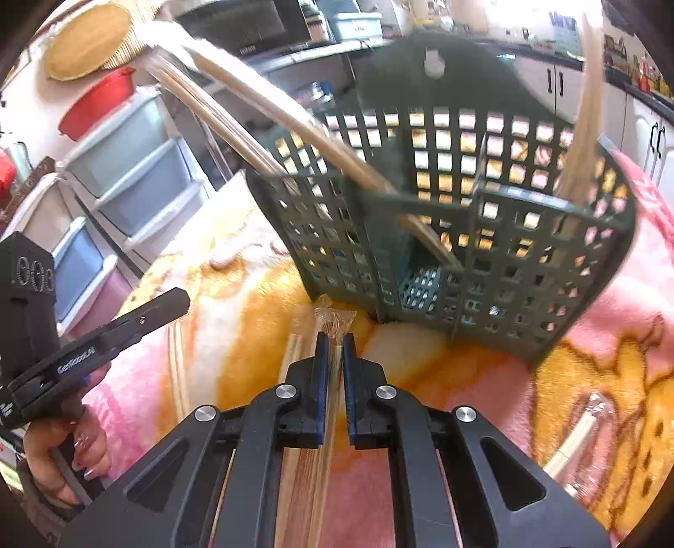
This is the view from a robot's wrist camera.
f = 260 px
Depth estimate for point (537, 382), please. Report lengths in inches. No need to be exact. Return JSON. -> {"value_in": 4}
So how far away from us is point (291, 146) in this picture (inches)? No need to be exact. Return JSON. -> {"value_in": 5}
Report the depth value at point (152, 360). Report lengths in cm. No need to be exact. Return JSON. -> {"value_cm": 21}
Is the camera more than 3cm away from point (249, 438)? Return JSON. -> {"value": true}
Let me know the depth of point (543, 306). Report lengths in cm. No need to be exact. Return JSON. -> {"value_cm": 9}
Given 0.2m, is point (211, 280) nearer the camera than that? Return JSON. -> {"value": false}
